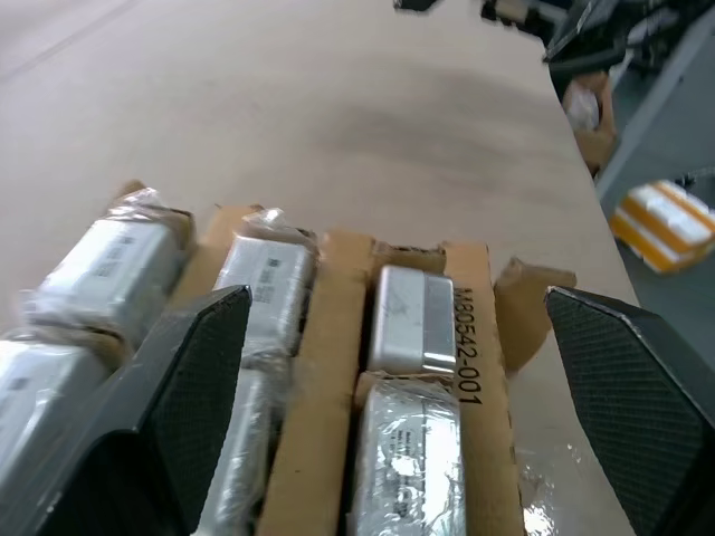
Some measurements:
Input: closer one? the cardboard strips near [331, 334] / point [617, 271]
Output: The cardboard strips near [331, 334].
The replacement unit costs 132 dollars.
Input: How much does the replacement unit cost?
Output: 132 dollars
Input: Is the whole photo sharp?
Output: No, it's rather soft and blurry.
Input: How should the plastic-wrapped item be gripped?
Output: Gently by its sides, without tearing the wrap.
Input: How far away from the viewer does point [651, 503] sit?
Output: Approximately 65 mm.
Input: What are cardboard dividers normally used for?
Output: They keep packed items apart and protect them from knocks.
